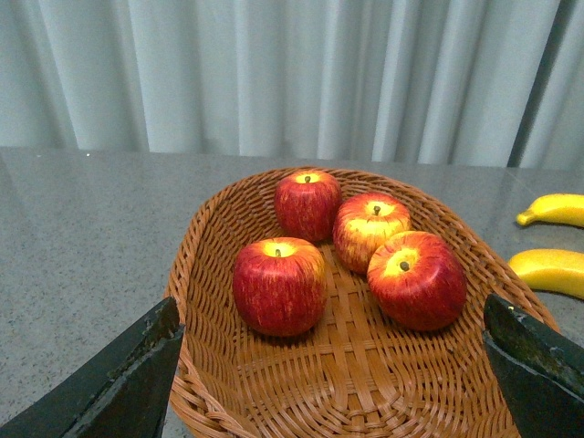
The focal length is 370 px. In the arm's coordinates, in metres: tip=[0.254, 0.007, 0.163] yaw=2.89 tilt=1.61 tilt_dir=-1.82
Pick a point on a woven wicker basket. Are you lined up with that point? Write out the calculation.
Woven wicker basket: pixel (361, 376)
Going straight down, the gripper lands: below the picture
Offset right in the picture ~ 0.044 m
Offset up in the picture ~ 0.091 m
Picture right, in the arm's axes = (cos(yaw), sin(yaw)) = (cos(2.89), sin(2.89)) = (-0.969, 0.249)
Picture up, in the arm's axes = (-sin(yaw), cos(yaw)) = (-0.249, -0.969)
Move = offset right * picture right + offset up * picture up = 0.044 * (-0.969, 0.249) + 0.091 * (-0.249, -0.969) = (-0.065, -0.077) m
Target = tip + move = (0.254, 0.007) + (-0.065, -0.077) = (0.189, -0.070) m
Distance to move = sqrt((-0.065)**2 + (-0.077)**2) = 0.101 m
Lined up (within 0.02 m)? 0.101 >= 0.02, so no
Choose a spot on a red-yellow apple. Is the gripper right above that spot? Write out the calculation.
Red-yellow apple: pixel (371, 216)
Going straight down, the gripper lands: below the picture
Offset right in the picture ~ 0.062 m
Offset up in the picture ~ 0.200 m
Picture right, in the arm's axes = (cos(yaw), sin(yaw)) = (cos(2.89), sin(2.89)) = (-0.969, 0.249)
Picture up, in the arm's axes = (-sin(yaw), cos(yaw)) = (-0.249, -0.969)
Move = offset right * picture right + offset up * picture up = 0.062 * (-0.969, 0.249) + 0.200 * (-0.249, -0.969) = (-0.110, -0.178) m
Target = tip + move = (0.254, 0.007) + (-0.110, -0.178) = (0.144, -0.171) m
Distance to move = sqrt((-0.110)**2 + (-0.178)**2) = 0.209 m
Lined up (within 0.02 m)? 0.209 >= 0.02, so no
